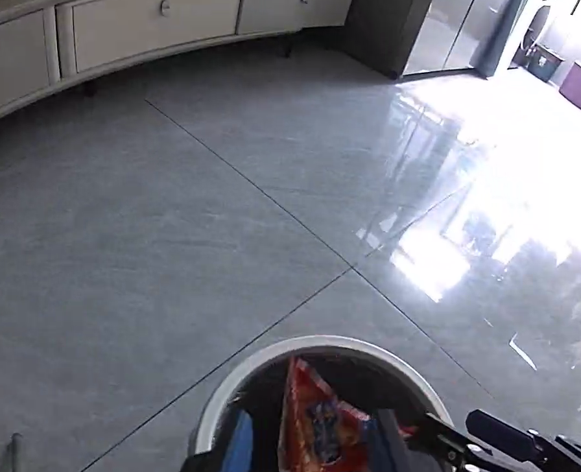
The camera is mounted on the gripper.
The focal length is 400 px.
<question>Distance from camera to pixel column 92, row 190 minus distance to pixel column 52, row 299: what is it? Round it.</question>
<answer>20 cm.</answer>
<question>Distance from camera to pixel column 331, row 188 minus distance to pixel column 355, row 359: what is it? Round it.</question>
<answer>60 cm.</answer>
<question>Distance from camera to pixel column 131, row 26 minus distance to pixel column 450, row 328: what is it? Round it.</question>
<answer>22 cm.</answer>
